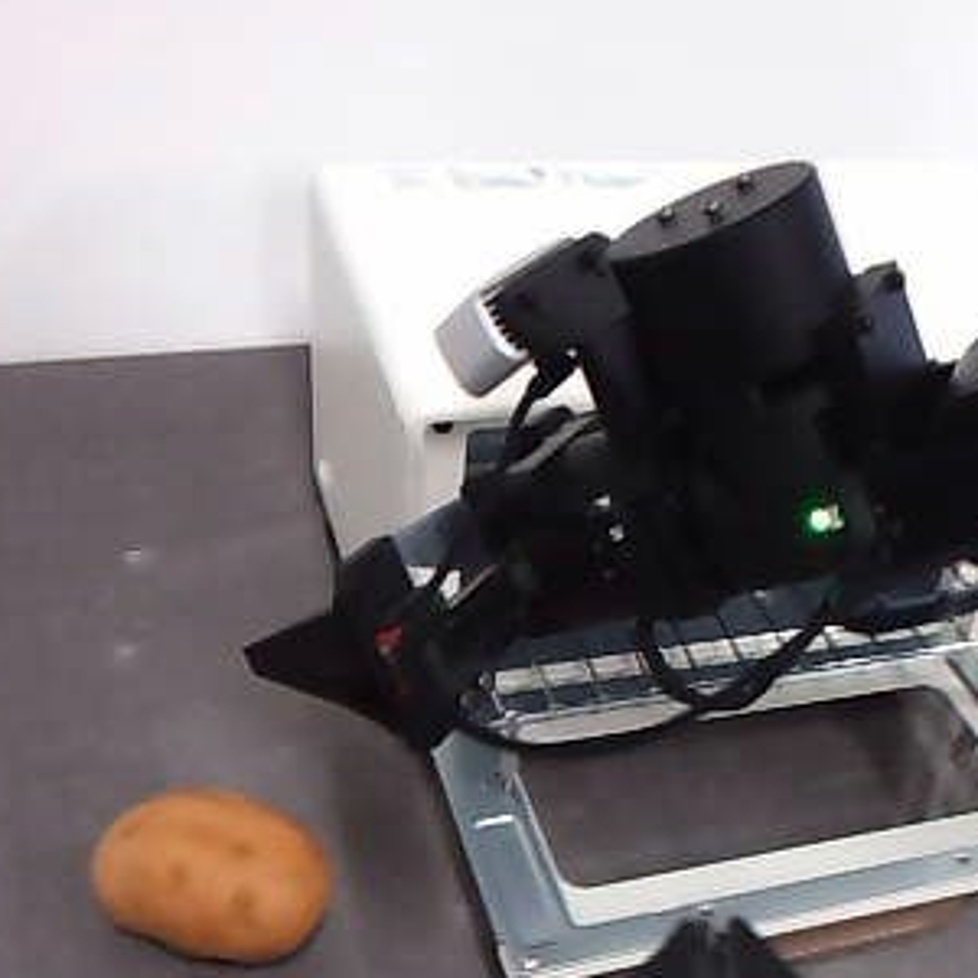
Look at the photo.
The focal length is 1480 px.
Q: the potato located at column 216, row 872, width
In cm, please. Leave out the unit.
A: 9.0
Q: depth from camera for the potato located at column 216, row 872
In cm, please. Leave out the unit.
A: 56.9
